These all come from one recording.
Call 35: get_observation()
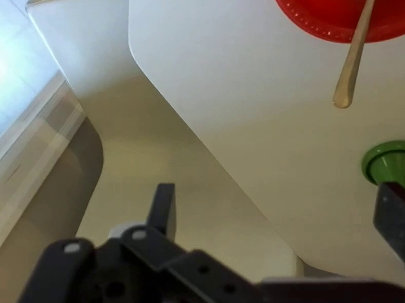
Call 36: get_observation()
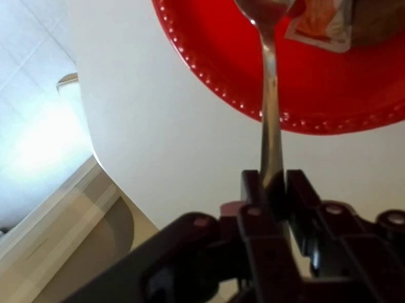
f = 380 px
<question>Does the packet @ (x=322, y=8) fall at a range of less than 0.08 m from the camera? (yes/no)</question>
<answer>no</answer>
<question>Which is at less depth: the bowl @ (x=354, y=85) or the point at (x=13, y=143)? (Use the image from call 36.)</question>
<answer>the bowl @ (x=354, y=85)</answer>
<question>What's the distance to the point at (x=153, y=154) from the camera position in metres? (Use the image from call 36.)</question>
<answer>0.306 m</answer>
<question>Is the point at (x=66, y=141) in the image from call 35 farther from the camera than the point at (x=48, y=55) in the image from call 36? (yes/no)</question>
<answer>no</answer>
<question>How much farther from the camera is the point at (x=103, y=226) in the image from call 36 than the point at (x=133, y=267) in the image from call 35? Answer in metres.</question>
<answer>0.782 m</answer>
